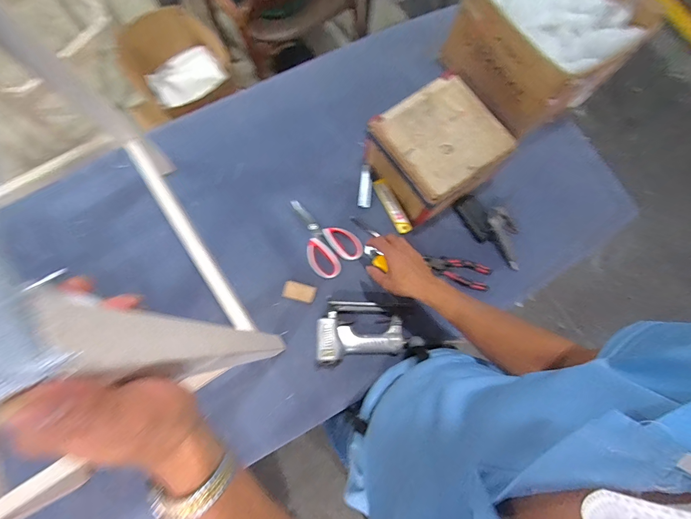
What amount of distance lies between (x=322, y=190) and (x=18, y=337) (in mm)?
646

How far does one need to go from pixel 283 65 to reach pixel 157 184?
1.621 meters

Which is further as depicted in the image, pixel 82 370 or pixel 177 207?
pixel 177 207

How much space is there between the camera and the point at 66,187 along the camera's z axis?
747 mm

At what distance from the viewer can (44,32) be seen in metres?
1.604

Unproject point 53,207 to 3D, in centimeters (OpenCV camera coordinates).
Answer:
(-67.3, -12.1, 72.2)

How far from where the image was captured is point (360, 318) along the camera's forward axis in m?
0.673

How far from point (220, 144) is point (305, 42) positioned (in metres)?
1.267

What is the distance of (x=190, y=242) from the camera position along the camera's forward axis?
0.528 metres

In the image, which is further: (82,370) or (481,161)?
(481,161)

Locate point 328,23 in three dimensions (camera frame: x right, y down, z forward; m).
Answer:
(-0.084, -1.181, 1.571)

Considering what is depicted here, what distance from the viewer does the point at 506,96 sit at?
2.348ft

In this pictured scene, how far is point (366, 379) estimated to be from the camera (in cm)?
64.6

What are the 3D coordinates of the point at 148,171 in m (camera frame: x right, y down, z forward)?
(-0.348, -0.156, 0.553)

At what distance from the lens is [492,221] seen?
26.73 inches

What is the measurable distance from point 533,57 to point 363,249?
19.11 inches

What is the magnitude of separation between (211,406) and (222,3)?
4.932ft

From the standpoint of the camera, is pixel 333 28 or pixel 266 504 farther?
pixel 333 28

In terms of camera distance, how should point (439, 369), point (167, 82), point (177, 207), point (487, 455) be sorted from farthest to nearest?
point (167, 82) > point (177, 207) > point (439, 369) > point (487, 455)

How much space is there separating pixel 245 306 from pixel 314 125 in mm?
476

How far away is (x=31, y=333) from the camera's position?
0.131 m

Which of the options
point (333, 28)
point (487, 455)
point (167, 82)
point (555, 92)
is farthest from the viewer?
point (333, 28)

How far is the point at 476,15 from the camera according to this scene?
2.151 ft
